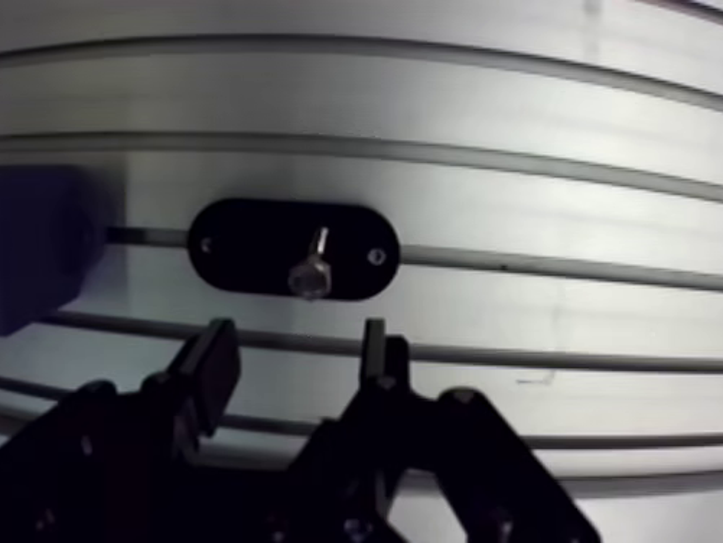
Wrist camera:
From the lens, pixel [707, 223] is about 257mm away.
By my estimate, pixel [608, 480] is 291mm from the camera.
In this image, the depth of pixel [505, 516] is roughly 89mm.
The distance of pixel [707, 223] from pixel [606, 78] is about 96mm.
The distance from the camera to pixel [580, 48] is 243mm.
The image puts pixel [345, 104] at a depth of 256mm.
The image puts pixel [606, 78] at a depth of 250mm.
